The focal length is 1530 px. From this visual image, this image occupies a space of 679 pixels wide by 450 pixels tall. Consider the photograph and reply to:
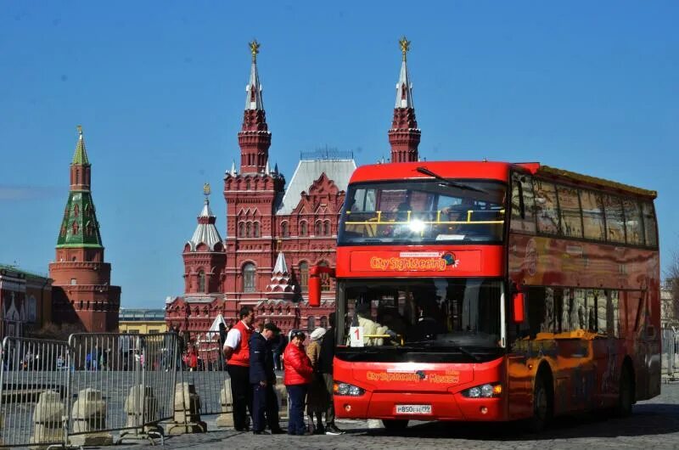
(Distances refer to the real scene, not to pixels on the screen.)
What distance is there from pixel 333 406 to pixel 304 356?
3.05ft

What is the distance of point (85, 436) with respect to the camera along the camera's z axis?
1695 centimetres

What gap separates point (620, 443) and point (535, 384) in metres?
1.39

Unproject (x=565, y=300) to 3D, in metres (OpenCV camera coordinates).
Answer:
(2.89, 0.96, 19.50)

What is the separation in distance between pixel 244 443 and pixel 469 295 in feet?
10.1

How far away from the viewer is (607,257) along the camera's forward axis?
69.0 ft

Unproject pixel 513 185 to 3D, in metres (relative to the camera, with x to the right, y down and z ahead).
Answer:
(2.05, -0.46, 17.98)

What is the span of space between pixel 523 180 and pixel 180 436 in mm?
5256

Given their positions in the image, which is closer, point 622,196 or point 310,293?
point 310,293

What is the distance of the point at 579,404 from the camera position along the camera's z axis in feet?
66.2

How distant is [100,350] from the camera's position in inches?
671

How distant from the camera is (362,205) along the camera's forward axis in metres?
17.9

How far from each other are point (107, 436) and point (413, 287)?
3.87 m

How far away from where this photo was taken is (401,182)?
18.0m

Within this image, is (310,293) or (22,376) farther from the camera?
(310,293)

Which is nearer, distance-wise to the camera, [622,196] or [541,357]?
[541,357]

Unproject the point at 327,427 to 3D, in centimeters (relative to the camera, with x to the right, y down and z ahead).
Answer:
(-16, 261, 1967)

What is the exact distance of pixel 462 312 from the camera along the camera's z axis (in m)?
17.2

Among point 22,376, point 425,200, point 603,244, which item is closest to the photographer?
point 22,376

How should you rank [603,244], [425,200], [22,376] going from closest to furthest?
[22,376] → [425,200] → [603,244]

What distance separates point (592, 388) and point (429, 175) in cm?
465

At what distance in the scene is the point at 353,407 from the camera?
696 inches

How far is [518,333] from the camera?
58.0 feet
